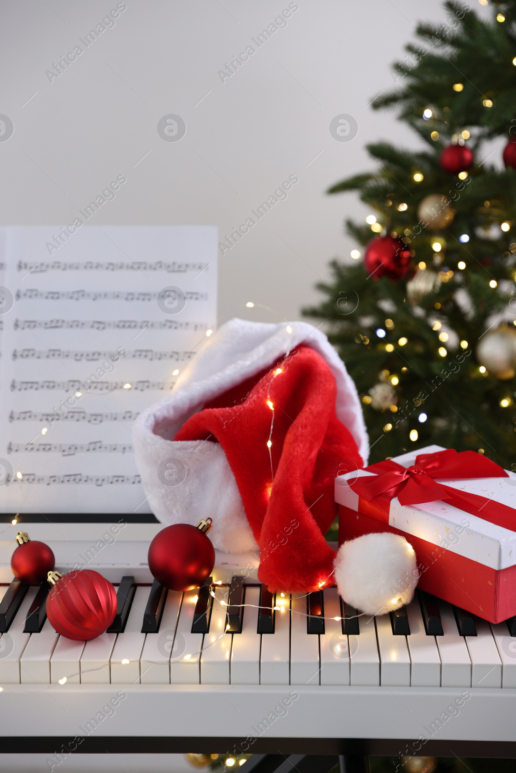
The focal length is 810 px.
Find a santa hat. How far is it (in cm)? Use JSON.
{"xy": [257, 447], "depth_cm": 67.7}
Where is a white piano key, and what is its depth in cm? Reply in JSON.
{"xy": [247, 643], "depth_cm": 59.9}
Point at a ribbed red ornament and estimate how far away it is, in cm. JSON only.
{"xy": [81, 604], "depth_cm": 58.5}
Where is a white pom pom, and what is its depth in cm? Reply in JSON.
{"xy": [377, 573], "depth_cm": 60.2}
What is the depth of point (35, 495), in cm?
73.6
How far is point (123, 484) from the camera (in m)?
0.744
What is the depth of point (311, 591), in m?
0.639
